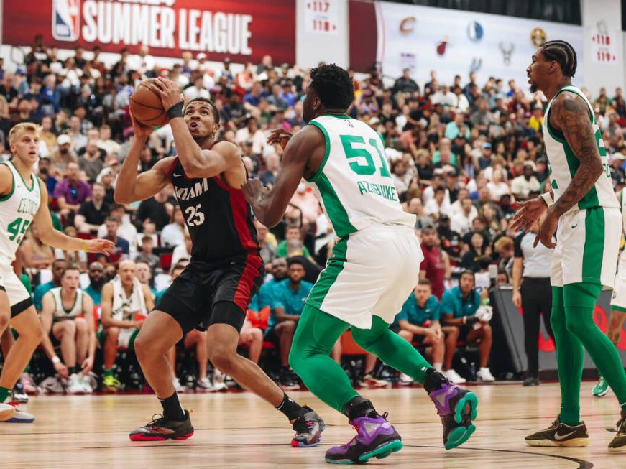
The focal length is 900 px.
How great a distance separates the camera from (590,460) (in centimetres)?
408

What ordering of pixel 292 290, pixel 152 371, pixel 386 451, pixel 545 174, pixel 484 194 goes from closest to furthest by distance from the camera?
1. pixel 386 451
2. pixel 152 371
3. pixel 292 290
4. pixel 484 194
5. pixel 545 174

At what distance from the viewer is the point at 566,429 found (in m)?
4.64

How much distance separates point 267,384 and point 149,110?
1.65m

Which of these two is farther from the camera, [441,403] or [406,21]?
[406,21]

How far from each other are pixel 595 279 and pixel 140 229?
10.2 m

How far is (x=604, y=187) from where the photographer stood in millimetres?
4727

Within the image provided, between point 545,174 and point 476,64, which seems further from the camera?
point 476,64

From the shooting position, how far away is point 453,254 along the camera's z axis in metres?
15.1

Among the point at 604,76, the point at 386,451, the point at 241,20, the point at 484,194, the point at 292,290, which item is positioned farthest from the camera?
the point at 604,76

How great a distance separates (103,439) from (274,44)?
68.0 ft

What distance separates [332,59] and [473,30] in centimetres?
547

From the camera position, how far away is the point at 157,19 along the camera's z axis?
76.5 ft

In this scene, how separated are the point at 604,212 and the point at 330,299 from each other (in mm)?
1586

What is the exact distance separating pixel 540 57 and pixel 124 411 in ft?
15.3

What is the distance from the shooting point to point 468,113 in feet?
76.8

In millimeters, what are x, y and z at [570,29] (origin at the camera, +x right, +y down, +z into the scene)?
(8694, -6922, 30592)

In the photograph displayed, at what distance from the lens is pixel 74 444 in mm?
5005

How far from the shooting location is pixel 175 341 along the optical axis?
5.17 m

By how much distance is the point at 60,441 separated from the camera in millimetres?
5164

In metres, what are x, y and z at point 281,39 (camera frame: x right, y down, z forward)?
(-0.88, -5.44, 25.15)

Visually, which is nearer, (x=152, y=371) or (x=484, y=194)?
(x=152, y=371)

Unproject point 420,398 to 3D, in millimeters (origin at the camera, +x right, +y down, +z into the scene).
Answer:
(1062, 1632, 8967)
